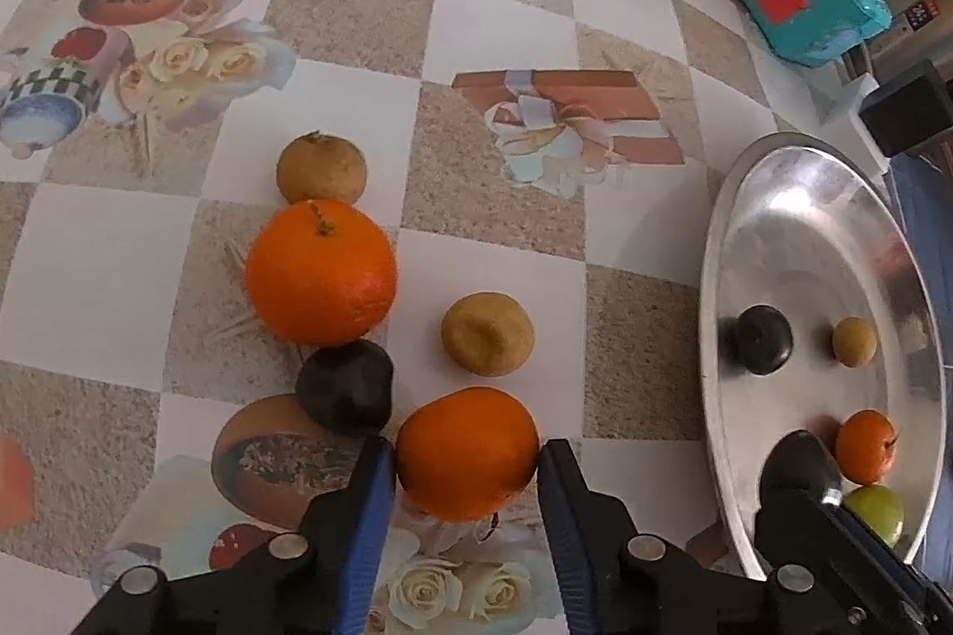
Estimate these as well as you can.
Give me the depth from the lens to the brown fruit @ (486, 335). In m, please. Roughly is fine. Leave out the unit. 0.14
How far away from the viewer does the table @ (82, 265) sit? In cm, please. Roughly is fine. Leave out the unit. 13
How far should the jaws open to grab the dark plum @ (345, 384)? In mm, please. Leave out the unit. 26
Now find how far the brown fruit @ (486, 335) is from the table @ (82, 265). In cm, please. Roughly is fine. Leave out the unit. 13
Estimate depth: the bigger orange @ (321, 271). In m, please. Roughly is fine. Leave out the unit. 0.12
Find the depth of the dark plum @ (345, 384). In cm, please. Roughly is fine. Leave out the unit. 13
